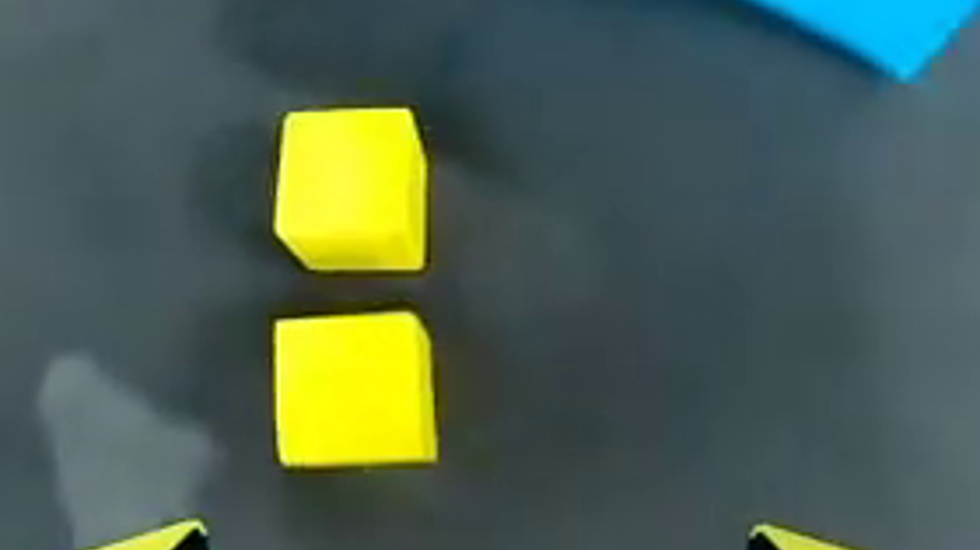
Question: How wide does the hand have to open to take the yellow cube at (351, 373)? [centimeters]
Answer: 3.3

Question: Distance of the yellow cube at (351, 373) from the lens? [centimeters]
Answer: 14.9

